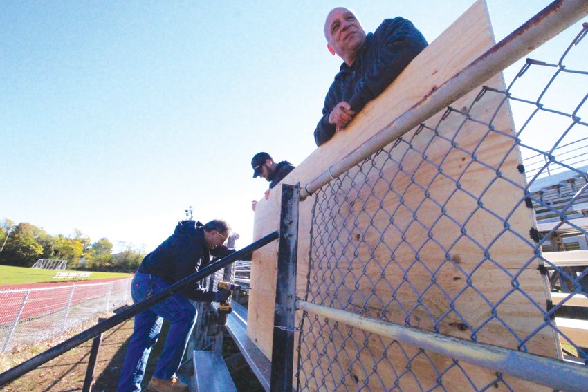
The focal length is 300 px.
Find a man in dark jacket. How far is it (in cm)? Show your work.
Position in the image: (362, 64)
Edges: (315, 140), (397, 17)
Span in the image = √((397 - 315)² + (140 - 17)²) = 148 px
Real span ≈ 58.3 cm
Depth = focal length × real span / span in the image = 300 × 58.3 / 148 = 118.2 cm
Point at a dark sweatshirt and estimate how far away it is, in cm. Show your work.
Position in the image: (183, 259)
Edges: (140, 272), (232, 249)
Span in the image = √((232 - 140)² + (272 - 249)²) = 95 px
Real span ≈ 55.9 cm
Depth = focal length × real span / span in the image = 300 × 55.9 / 95 = 176.5 cm
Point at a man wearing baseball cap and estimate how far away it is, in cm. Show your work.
Position in the image: (269, 171)
Edges: (253, 210), (273, 160)
Span in the image = √((273 - 253)² + (210 - 160)²) = 54 px
Real span ≈ 40.3 cm
Depth = focal length × real span / span in the image = 300 × 40.3 / 54 = 223.9 cm
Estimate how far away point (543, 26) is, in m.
0.595
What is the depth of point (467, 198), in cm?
78.2
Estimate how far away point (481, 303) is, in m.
0.742
